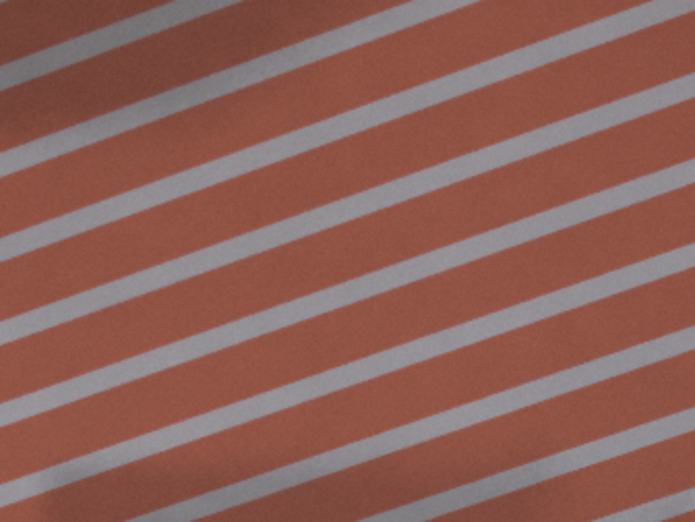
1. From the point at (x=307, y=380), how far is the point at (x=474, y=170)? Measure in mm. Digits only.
33
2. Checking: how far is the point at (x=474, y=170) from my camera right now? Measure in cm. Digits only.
12.9
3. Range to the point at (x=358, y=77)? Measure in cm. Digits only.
12.4
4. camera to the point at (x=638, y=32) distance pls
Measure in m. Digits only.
0.129
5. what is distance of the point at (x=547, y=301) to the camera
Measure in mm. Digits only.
133
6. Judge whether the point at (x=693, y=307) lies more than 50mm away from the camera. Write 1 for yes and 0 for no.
1
